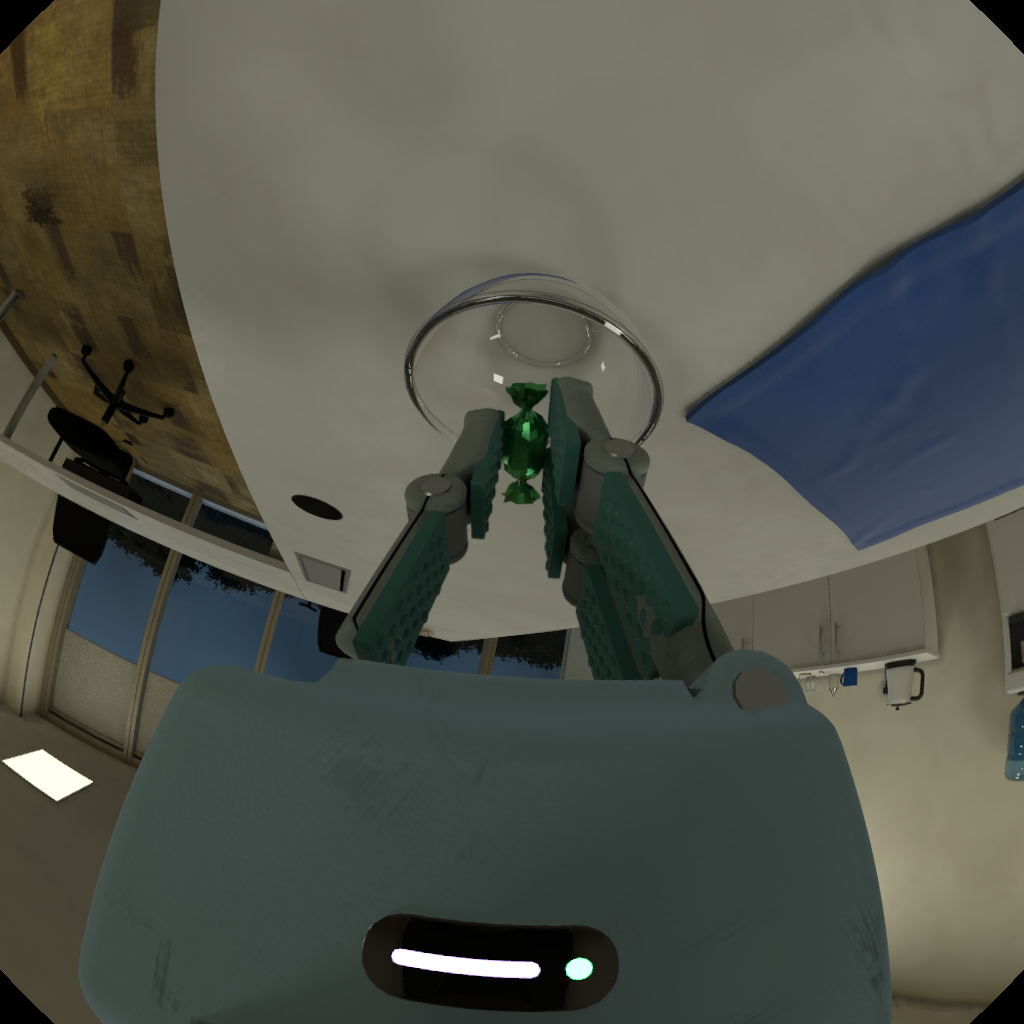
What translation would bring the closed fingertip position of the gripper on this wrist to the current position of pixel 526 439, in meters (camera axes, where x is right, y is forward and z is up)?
(0.001, 0.005, 0.007)

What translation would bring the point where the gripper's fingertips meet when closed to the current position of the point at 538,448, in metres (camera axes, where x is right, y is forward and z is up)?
(0.005, 0.008, 0.005)

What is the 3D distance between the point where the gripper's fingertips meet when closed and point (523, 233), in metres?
0.12

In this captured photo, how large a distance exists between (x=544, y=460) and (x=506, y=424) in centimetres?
1.8

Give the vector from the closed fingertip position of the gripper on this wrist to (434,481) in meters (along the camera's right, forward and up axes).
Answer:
(-0.022, -0.032, -0.010)

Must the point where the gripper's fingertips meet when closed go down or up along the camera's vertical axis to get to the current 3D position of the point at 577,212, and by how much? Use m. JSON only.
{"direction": "up", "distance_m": 0.113}

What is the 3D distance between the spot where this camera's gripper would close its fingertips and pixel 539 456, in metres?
0.01

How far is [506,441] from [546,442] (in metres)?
0.01

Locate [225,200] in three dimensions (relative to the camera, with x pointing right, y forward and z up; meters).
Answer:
(-0.154, 0.139, 0.168)

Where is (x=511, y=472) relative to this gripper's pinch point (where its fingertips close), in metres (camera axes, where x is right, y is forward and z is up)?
(-0.004, 0.014, -0.003)

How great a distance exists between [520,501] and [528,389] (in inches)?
1.70

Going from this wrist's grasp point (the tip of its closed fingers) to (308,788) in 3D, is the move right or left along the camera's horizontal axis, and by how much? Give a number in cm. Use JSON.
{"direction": "left", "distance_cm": 2.2}

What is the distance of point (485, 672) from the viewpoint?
4058mm

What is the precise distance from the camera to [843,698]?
1.69m

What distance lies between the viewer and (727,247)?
0.14 m

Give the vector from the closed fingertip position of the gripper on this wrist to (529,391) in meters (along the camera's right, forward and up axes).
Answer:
(0.002, -0.002, 0.022)

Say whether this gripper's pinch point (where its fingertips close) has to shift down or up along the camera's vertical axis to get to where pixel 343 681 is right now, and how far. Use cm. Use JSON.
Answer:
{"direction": "down", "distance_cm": 3.6}

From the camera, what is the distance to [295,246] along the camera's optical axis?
6.80 inches

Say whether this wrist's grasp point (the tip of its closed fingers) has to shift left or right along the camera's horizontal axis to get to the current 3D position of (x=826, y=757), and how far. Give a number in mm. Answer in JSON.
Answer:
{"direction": "right", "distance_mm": 30}

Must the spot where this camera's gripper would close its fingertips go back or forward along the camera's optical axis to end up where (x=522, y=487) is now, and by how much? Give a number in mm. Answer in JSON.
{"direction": "forward", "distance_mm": 21}
